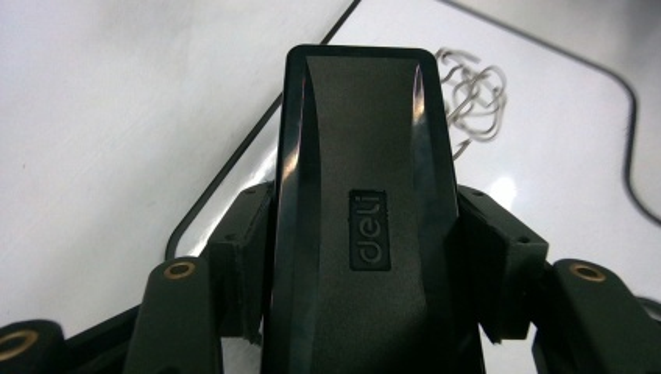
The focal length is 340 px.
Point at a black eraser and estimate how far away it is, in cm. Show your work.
Location: (367, 203)
Edge pixels: (275, 208), (457, 208)
Size in pixels = 457 - 275 = 182 px
Physical size: about 4.3 cm
Distance = focal length * physical size / size in pixels = 340 * 4.3 / 182 = 8.0 cm
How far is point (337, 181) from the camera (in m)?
0.080
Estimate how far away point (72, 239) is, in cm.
12.4
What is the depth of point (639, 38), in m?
0.207
